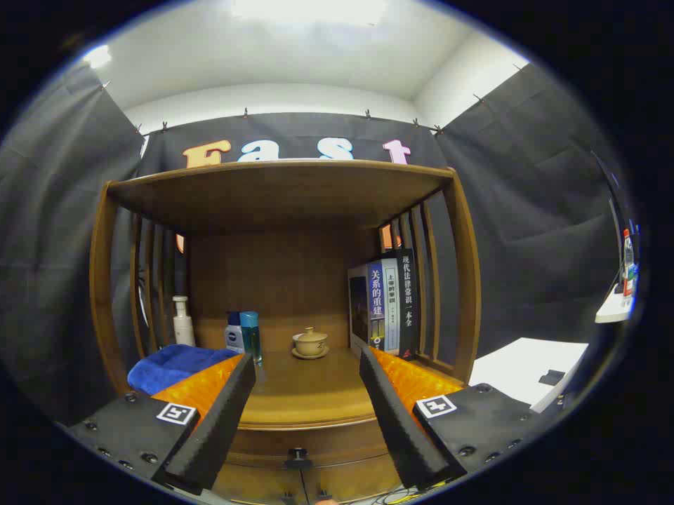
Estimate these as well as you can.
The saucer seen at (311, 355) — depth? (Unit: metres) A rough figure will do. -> Roughly 0.48 metres.
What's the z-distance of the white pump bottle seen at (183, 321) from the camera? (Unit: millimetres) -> Roughly 416 millimetres.
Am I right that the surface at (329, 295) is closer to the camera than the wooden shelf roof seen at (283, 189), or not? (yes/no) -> No.
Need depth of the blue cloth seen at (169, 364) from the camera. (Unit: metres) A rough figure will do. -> Roughly 0.28 metres.
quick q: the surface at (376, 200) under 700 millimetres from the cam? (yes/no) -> Yes.
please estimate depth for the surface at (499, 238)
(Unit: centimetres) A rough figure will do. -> Roughly 100 centimetres.
